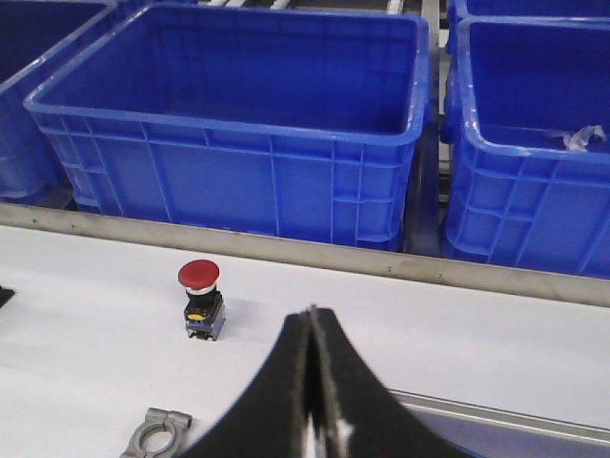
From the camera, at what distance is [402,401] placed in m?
0.410

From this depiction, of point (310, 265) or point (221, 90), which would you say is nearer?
point (310, 265)

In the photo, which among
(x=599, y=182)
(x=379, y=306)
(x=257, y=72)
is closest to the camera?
(x=599, y=182)

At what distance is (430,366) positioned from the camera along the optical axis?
1.464 feet

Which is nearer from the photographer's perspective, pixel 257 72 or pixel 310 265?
pixel 310 265

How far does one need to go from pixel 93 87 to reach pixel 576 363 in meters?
0.638

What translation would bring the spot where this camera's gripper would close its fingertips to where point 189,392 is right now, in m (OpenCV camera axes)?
(-0.104, 0.124, 0.307)

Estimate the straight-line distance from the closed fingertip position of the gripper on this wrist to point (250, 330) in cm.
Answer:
38.0

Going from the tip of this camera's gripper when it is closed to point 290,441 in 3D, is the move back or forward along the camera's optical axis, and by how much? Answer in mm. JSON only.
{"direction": "back", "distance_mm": 52}

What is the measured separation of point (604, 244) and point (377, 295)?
233mm

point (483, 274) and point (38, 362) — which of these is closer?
point (38, 362)

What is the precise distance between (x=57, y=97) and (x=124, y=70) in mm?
146

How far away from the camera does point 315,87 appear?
0.757m

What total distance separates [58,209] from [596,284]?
0.636 m

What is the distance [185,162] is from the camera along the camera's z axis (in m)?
0.519

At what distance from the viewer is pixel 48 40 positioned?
803 mm

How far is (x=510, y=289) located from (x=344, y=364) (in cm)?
49.8

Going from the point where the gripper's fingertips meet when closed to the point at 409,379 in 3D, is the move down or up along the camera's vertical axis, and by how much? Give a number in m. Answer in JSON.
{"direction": "down", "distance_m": 0.116}

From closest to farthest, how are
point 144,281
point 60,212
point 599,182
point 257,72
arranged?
point 599,182
point 144,281
point 60,212
point 257,72

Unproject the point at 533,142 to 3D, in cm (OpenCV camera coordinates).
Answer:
(34.7, -11.3, 71.2)

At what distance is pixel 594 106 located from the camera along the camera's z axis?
27.45 inches

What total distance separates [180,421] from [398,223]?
302 mm

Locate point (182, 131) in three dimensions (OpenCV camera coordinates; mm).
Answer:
(-124, -90, 489)

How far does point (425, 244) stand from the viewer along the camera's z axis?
0.540 m

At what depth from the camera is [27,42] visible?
0.816 meters

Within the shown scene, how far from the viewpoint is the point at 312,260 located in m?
0.563

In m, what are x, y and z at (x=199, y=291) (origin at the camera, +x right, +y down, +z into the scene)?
(-0.096, 0.068, 0.439)
